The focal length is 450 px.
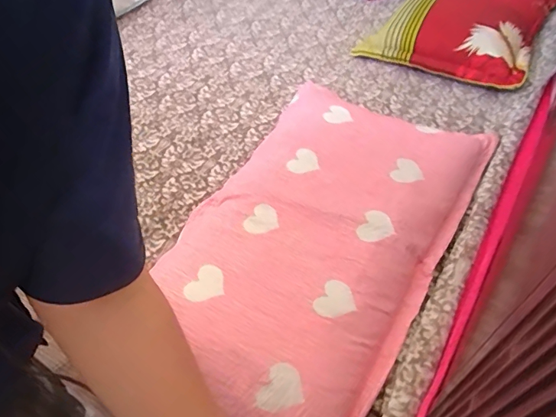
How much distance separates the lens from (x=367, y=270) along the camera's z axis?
696 millimetres

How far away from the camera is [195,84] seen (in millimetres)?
1114

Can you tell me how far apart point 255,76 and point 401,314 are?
28.67 inches

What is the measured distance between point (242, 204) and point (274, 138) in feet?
0.616

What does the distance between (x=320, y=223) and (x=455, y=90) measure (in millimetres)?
619

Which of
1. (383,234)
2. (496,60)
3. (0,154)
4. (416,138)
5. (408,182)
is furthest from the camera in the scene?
(496,60)

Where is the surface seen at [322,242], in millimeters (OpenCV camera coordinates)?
(74, 56, 734)

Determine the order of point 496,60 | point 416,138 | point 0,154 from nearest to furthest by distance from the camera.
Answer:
1. point 0,154
2. point 416,138
3. point 496,60

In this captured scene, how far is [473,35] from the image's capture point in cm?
111.7

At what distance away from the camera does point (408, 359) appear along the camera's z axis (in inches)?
25.49

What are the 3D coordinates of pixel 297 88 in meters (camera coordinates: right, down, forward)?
(0.050, -0.295, 1.100)

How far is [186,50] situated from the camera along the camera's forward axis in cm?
122.1

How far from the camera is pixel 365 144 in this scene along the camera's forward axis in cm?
87.0

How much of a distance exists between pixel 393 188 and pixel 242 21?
791 mm

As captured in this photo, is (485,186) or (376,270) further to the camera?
(485,186)

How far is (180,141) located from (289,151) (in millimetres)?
275

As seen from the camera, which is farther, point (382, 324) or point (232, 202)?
point (232, 202)

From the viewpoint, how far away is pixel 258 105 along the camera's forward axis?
107.5cm

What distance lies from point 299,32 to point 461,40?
446 mm

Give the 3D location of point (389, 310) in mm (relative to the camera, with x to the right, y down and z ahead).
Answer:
(172, 157, 683)

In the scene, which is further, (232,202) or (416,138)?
(416,138)

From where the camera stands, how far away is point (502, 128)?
945mm

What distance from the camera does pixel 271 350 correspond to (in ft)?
2.003
